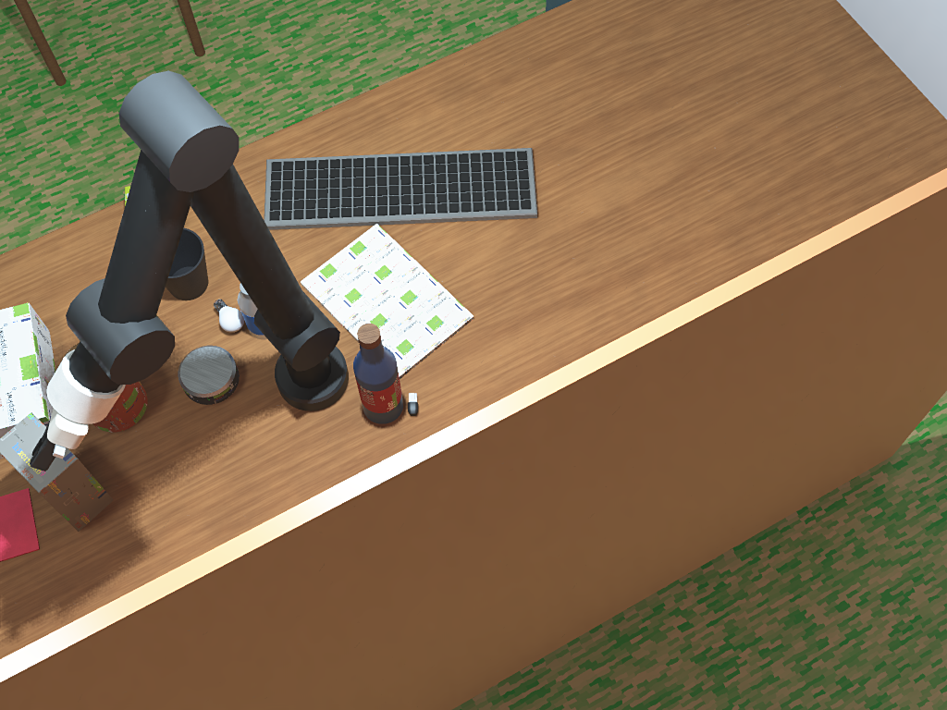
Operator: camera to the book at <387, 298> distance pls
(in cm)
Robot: 181 centimeters
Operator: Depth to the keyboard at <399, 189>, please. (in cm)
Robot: 189 centimeters
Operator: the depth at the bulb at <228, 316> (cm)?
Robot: 177 centimeters
